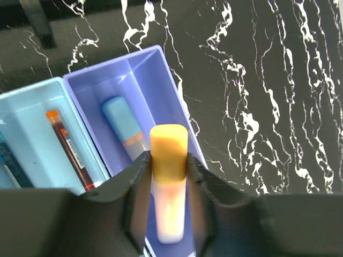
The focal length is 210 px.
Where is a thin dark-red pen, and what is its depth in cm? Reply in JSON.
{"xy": [67, 150], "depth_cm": 19.0}
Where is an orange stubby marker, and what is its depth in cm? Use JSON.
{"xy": [168, 142], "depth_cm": 12.7}
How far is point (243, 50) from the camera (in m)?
0.282
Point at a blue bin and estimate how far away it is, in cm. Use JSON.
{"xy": [32, 107], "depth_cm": 18.2}
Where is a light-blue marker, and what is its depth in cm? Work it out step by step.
Location: (120, 120)
Endpoints: (115, 133), (136, 121)
Size in the image = √((136 - 115)² + (133 - 121)²) = 24 px
Actual size ≈ 2.3 cm
Depth = focal length × actual size / size in the image = 210 × 2.3 / 24 = 20.1 cm
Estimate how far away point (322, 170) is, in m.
0.366
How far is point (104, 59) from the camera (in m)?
0.210
